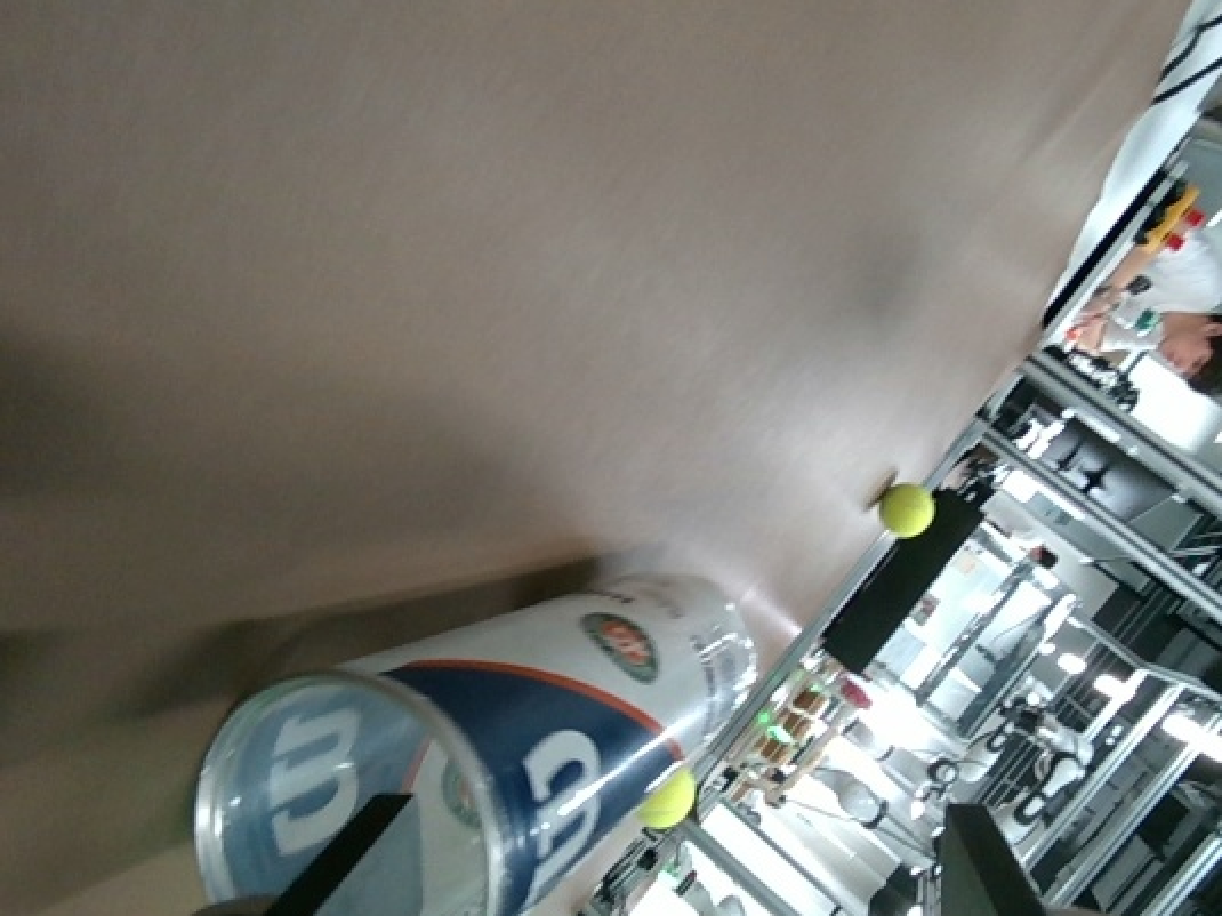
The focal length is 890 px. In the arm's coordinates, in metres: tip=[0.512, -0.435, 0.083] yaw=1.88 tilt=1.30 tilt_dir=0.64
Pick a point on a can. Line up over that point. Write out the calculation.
Can: pixel (492, 748)
Spot straight below the gripper: (338, 543)
Error right in the picture ~ -0.011 m (measured parallel to the ground, though from here the point appears right of the landing spot)
Error up in the picture ~ -0.018 m
Picture right, in the arm's axes = (cos(yaw), sin(yaw)) = (cos(1.88), sin(1.88)) = (-0.304, 0.953)
Picture up, in the arm's axes = (-sin(yaw), cos(yaw)) = (-0.953, -0.304)
Move = error right * picture right + error up * picture up = -0.011 * (-0.304, 0.953) + (-0.018) * (-0.953, -0.304) = (0.020, -0.005) m
Target = tip + move = (0.512, -0.435) + (0.020, -0.005) = (0.532, -0.440) m
Length of the move = sqrt(0.020**2 + (-0.005)**2) = 0.021 m
Already lined up (within 0.02 m)? 0.021 >= 0.02, so no
